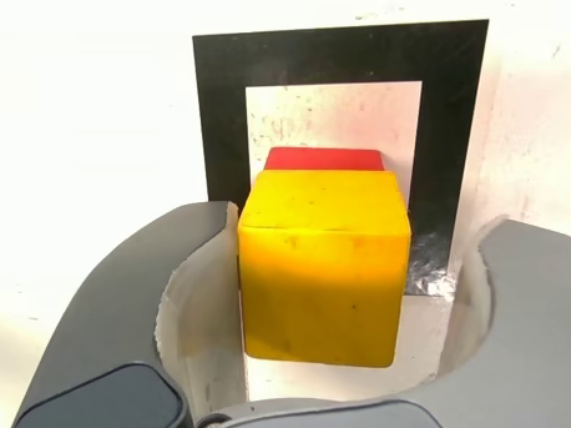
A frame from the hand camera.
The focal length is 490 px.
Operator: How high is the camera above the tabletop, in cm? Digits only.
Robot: 18.2
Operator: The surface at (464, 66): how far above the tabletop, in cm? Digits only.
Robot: 0.0
